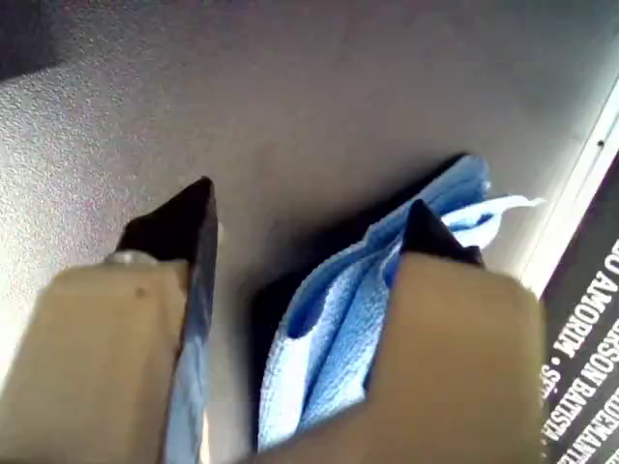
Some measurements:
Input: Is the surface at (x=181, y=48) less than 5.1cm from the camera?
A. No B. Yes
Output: A. No
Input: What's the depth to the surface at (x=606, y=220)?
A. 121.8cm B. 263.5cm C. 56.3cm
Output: C. 56.3cm
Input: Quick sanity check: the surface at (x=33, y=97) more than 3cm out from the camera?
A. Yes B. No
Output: A. Yes
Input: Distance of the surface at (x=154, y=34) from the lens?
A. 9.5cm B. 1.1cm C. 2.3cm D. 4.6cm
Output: A. 9.5cm
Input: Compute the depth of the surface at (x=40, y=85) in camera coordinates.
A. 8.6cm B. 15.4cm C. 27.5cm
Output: A. 8.6cm
